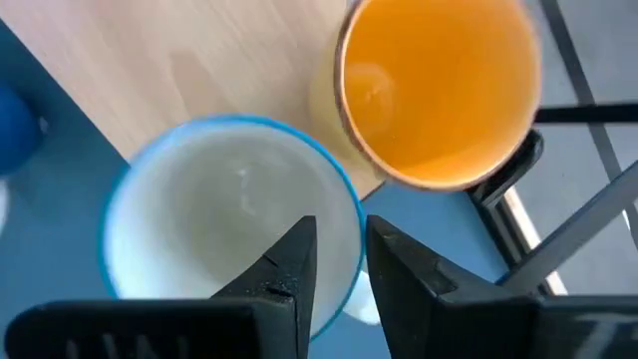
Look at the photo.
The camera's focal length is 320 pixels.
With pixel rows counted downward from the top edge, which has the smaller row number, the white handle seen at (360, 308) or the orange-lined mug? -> The orange-lined mug
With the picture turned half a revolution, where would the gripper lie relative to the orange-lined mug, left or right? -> Right
